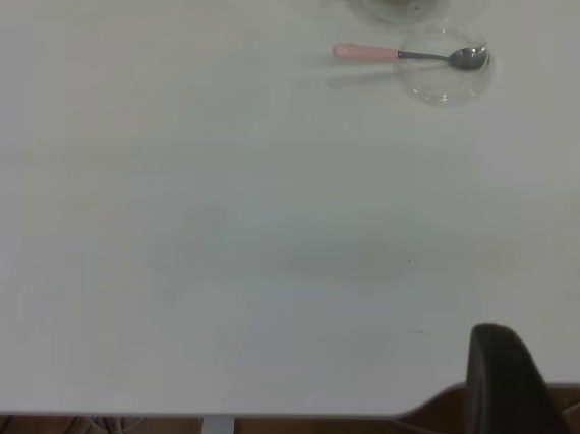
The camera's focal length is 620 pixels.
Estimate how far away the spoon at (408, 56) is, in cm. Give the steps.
Physical span ≈ 13.9 cm
Opposite edges: (334, 55), (486, 58)
Apparent span = √((486 - 334)² + (58 - 55)²) = 152 px
Distance from the camera = focal length × physical span / apparent span = 620 × 13.9 / 152 = 56.7 cm
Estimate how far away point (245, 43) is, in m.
0.590
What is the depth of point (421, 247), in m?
0.500
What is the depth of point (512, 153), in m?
0.534
